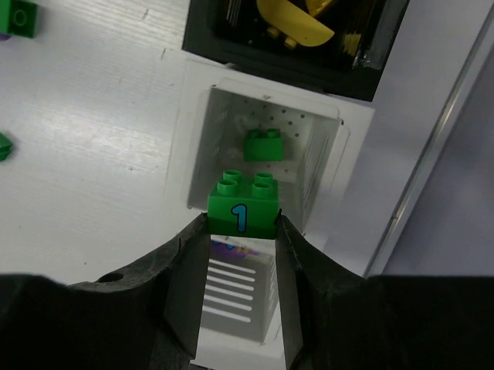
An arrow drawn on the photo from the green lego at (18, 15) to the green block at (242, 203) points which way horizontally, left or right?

right

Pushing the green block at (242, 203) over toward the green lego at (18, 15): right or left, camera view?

left

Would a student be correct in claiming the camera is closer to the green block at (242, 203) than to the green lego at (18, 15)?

yes

